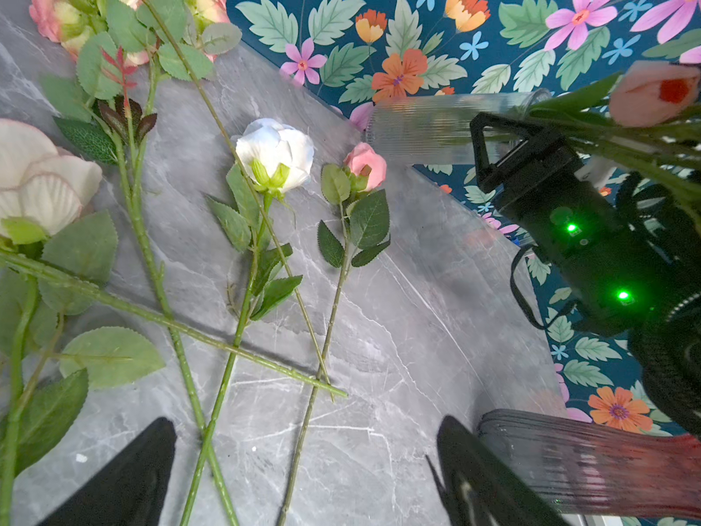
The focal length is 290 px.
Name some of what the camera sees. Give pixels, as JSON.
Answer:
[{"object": "clear ribbed glass vase", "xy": [419, 123]}]

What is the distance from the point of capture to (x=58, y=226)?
0.481 ft

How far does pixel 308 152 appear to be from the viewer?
10.80 inches

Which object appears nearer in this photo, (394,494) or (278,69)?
(394,494)

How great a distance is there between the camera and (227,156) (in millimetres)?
276

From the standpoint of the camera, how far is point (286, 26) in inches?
13.90

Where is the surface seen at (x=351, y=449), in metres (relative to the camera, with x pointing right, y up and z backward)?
(-0.001, -0.162, -0.272)

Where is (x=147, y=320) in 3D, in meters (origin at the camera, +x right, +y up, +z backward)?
(-0.131, -0.035, -0.173)

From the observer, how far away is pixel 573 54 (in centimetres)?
42.3

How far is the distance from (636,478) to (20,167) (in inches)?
21.44

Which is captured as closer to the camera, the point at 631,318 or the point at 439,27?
the point at 631,318

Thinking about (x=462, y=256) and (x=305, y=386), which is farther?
(x=462, y=256)

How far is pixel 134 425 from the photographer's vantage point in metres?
0.166

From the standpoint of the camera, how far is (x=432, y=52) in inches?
15.76

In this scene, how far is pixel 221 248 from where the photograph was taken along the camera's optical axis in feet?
0.796

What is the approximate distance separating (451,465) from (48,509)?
20.1cm

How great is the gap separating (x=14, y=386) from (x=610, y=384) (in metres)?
0.932

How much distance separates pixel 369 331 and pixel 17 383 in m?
0.284
